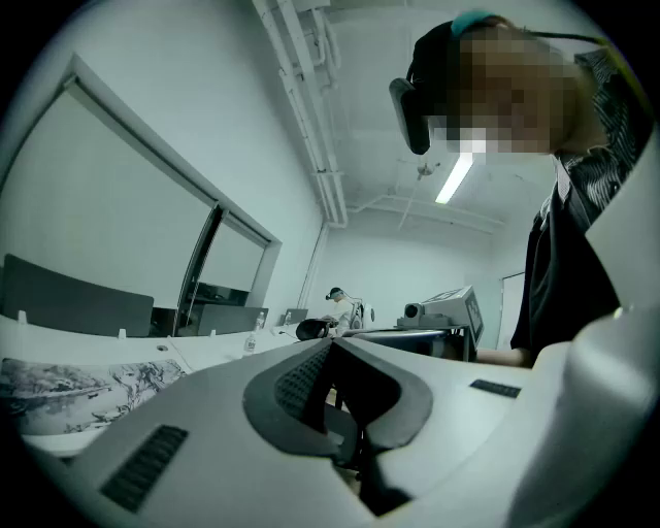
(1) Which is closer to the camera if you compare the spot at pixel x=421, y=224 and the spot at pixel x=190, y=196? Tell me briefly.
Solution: The spot at pixel x=190, y=196 is closer to the camera.
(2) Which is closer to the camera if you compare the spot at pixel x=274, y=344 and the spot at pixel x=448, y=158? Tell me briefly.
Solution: The spot at pixel x=274, y=344 is closer to the camera.
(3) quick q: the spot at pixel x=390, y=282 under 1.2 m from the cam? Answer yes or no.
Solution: No.
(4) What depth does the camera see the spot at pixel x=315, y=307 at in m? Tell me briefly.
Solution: I'd estimate 2.74 m.
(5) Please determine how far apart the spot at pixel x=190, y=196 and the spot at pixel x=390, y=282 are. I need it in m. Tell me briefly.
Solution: ~2.86 m
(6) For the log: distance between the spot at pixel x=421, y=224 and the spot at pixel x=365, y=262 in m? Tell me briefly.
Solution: Somewhere around 1.44 m.
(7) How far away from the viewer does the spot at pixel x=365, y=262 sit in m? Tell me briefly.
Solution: Depth: 2.83 m.
